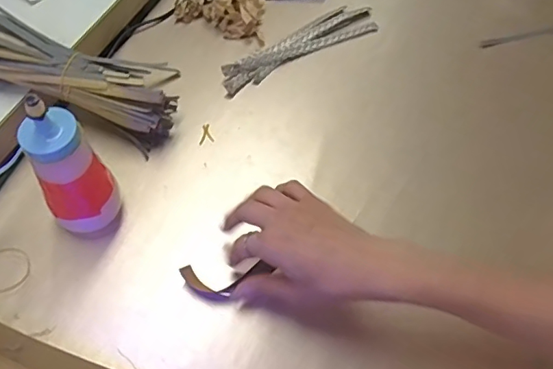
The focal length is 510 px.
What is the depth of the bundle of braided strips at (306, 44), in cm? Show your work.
Edge pixels: (222, 81), (371, 14)
Physical size ≈ 19.4 cm
Size in the image = √((371 - 222)² + (81 - 14)²) = 163 px
Distance = focal length · physical size / size in the image = 510 · 19.4 / 163 = 60.7 cm
